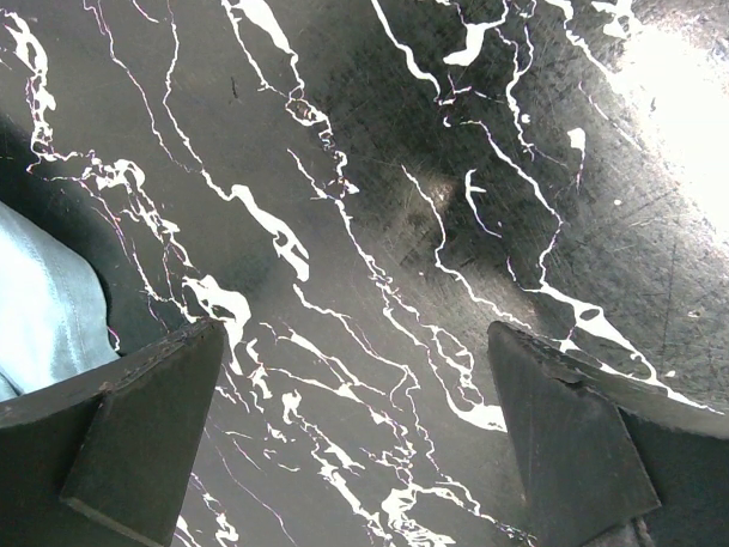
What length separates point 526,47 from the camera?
15.2 cm

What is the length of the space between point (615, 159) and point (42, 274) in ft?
0.87

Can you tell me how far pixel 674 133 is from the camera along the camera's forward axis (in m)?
0.15

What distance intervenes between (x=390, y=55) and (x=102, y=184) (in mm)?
159

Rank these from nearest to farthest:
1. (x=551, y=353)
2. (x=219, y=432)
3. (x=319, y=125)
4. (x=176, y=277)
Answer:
(x=551, y=353), (x=319, y=125), (x=176, y=277), (x=219, y=432)

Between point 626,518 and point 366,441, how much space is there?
174 mm

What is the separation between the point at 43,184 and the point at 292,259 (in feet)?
0.48

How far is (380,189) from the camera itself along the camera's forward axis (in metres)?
0.19

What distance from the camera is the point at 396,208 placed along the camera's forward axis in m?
0.19

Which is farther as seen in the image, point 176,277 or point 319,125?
point 176,277

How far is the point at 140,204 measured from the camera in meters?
0.23

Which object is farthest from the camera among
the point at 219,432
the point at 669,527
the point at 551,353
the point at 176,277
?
the point at 219,432

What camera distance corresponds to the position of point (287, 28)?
17.4 centimetres

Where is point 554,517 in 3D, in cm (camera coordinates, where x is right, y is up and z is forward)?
(4.2, -5.3, 10.1)

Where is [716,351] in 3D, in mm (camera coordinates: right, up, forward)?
(127, -28, 168)

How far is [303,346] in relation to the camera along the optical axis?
0.749 ft

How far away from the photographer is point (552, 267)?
17.6 centimetres

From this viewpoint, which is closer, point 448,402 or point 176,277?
point 448,402

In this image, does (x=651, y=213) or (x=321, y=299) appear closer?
(x=651, y=213)

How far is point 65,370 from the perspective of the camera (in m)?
0.25

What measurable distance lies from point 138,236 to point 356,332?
123mm

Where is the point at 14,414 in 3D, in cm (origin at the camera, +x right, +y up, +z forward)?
(-5.4, -2.2, 7.1)

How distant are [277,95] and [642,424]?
166mm
